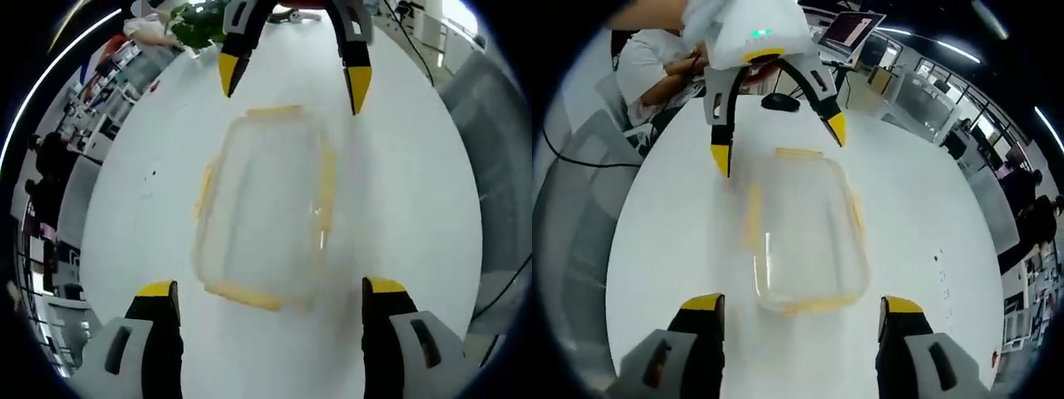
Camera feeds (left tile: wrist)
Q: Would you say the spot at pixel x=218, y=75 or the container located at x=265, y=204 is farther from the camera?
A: spot at pixel x=218, y=75
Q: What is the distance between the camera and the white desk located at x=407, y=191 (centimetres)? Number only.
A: 16.4
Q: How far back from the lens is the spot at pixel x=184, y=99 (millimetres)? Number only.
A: 394
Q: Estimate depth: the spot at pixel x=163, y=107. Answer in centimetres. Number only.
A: 43.5
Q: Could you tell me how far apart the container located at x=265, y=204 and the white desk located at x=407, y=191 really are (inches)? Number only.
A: 7.0
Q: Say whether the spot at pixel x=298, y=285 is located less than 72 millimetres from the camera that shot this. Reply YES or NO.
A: NO
